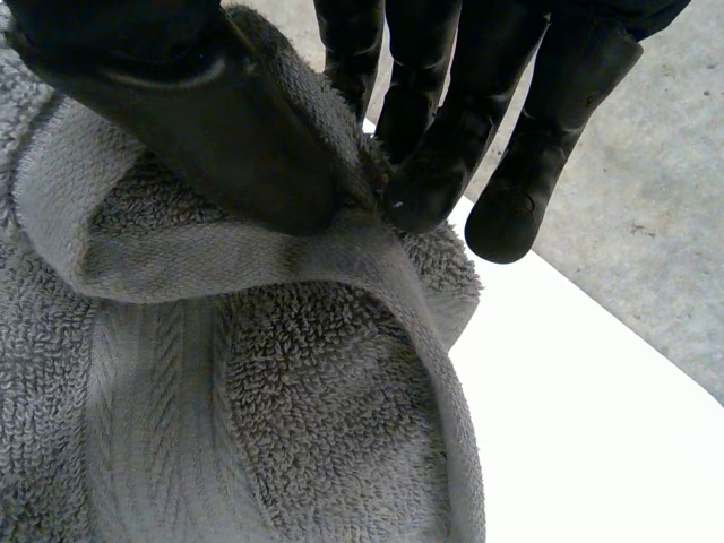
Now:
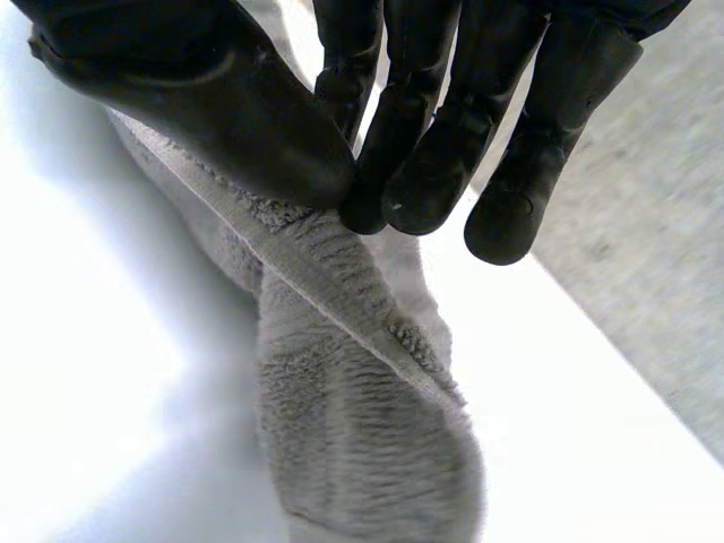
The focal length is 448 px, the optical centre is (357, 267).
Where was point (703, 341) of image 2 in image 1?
[592, 218]
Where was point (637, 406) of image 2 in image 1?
[549, 285]
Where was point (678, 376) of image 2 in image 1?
[578, 255]
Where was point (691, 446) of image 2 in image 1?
[598, 311]
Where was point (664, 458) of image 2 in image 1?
[577, 322]
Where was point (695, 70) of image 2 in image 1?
out of view
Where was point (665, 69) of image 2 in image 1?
out of view
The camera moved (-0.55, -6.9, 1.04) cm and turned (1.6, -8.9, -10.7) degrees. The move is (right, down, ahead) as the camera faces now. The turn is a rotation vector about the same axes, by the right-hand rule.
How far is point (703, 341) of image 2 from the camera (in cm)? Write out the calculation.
Same point in image 1: (592, 218)
Lens distortion: small
Without the rotation = (592, 218) rotated by (-1.6, 8.9, 10.7) degrees = (693, 282)
Parallax in y = 282 − 341 = -59 px
Pixels from centre = 282 − 267 = 15 px
Depth = (focal length × move down − pixels from centre × move ahead) / parallax = (448 × (-6.9) − 15 × 1.04) / (-59) = (-3091.2 − 15.6) / (-59) = -3106.8 / (-59) = 52.7 cm
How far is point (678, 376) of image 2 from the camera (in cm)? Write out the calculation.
Same point in image 1: (578, 255)
Lens distortion: small
Without the rotation = (578, 255) rotated by (-1.6, 8.9, 10.7) degrees = (669, 319)
Parallax in y = 319 − 376 = -57 px
Pixels from centre = 319 − 267 = 52 px
Depth = (focal length × move down − pixels from centre × move ahead) / parallax = (448 × (-6.9) − 52 × 1.04) / (-57) = (-3091.2 − 54.08) / (-57) = -3145.28 / (-57) = 55.2 cm
